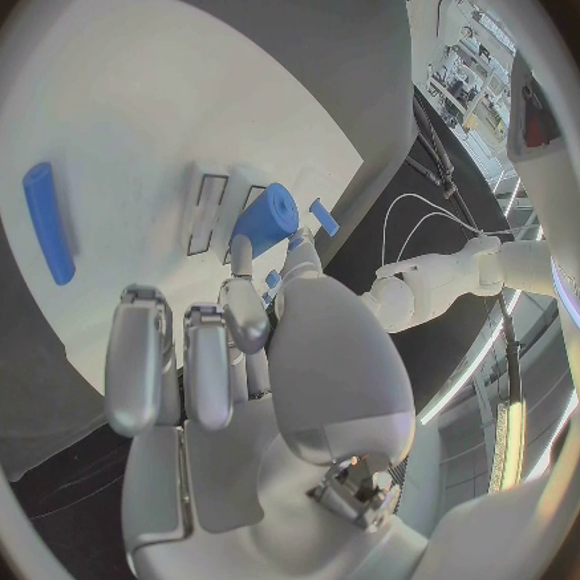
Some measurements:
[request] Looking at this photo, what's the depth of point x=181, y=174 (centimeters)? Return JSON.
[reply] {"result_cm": 8.5}
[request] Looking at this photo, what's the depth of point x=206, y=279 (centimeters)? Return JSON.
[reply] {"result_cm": 17.9}
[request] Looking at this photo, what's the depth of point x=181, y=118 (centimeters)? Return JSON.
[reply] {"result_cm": 6.4}
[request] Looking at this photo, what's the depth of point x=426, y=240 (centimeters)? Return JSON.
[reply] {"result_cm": 61.5}
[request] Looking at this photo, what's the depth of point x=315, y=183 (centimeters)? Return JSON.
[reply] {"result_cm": 21.0}
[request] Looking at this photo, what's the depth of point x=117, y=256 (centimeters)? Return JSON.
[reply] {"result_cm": 8.0}
